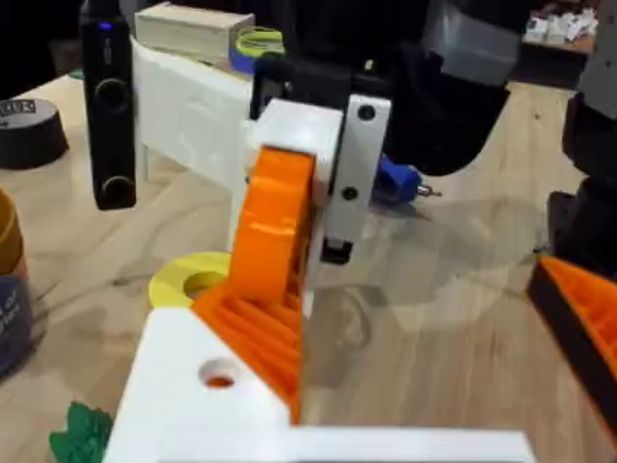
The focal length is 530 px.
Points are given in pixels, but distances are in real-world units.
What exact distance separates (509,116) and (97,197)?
24.46 inches

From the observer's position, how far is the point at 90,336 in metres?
0.372

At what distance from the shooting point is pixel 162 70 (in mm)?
286

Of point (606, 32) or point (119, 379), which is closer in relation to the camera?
point (119, 379)

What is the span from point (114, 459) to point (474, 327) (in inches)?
13.24

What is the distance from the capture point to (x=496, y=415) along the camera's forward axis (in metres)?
0.342

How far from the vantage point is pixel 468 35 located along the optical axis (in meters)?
0.312

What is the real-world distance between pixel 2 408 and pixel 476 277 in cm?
37.2

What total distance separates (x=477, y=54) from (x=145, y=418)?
28.3 centimetres

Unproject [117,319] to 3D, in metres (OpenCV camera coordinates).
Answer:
(-0.144, 0.066, 0.389)

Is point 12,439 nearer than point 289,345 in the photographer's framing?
No

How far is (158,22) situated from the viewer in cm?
93.6

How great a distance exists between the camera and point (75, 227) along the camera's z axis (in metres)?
0.480

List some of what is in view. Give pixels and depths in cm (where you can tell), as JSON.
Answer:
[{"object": "flat yellow ring", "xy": [190, 279]}, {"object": "holder", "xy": [188, 117], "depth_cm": 28.7}]

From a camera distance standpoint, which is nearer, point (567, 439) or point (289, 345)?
point (289, 345)

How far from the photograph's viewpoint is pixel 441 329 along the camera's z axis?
0.404m

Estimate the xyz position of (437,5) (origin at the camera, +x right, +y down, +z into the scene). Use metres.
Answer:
(0.076, -0.134, 0.319)

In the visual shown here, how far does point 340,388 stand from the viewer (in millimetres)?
351
